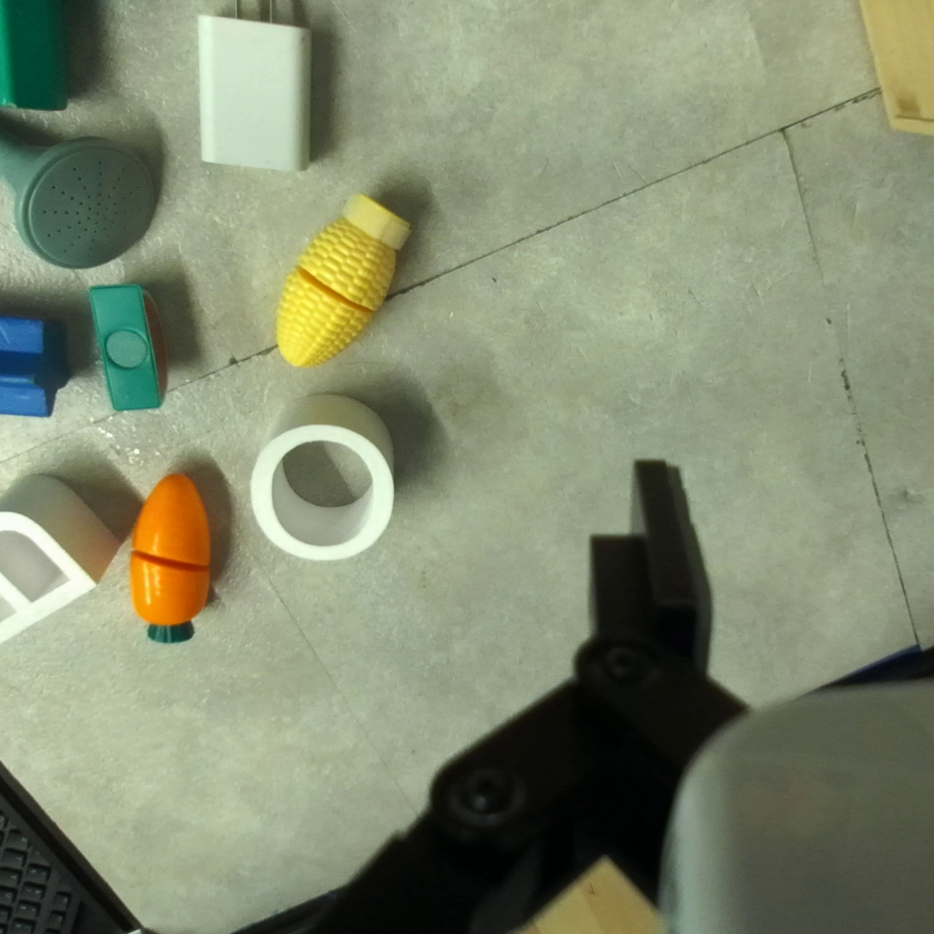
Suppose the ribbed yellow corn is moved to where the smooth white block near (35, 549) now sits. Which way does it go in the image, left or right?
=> Left.
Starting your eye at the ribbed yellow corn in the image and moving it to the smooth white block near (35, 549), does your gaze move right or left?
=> Left.
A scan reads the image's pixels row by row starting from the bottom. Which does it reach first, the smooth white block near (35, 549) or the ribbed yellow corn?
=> The smooth white block.
